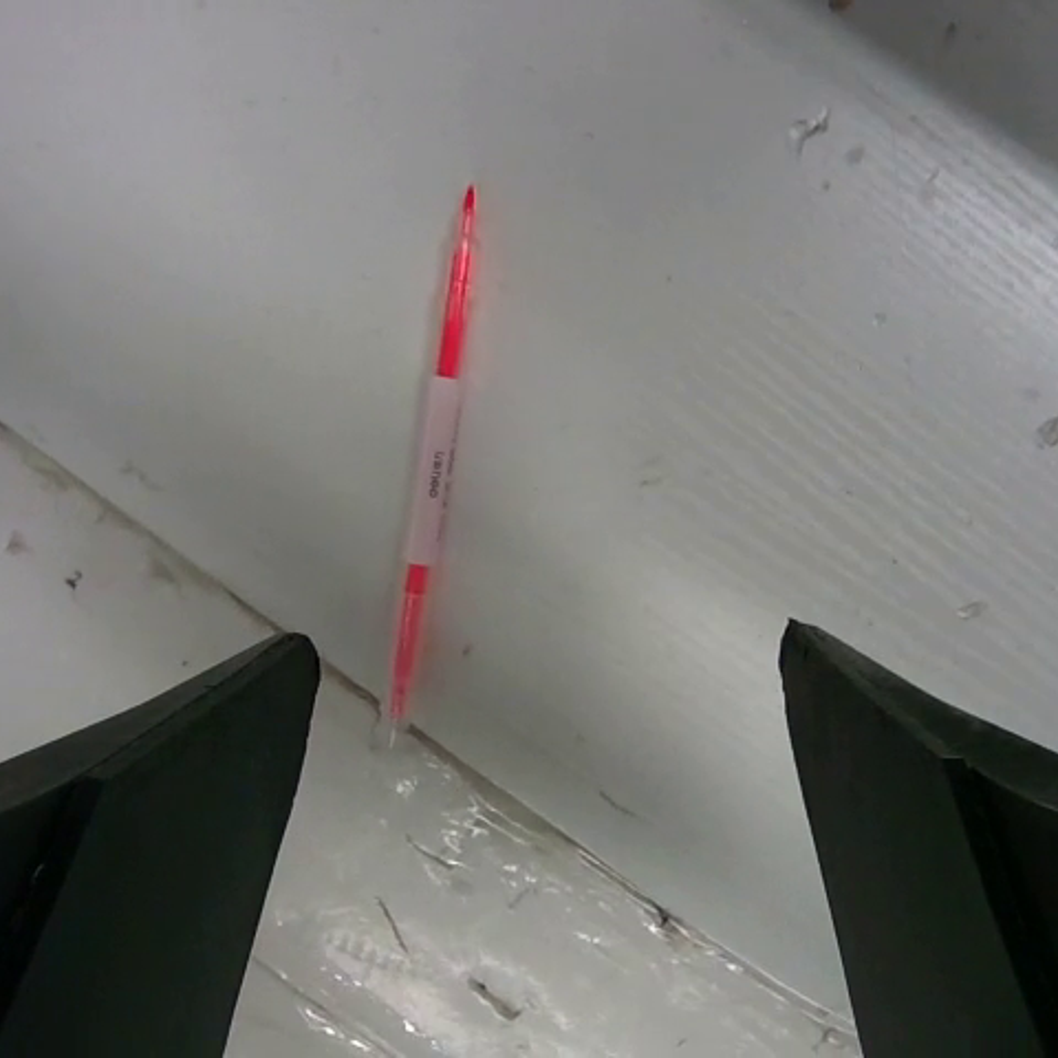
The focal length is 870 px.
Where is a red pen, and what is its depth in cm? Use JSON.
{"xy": [444, 391], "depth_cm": 21.9}
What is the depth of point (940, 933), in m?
0.084
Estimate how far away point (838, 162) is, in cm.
19.7
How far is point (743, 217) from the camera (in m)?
0.202
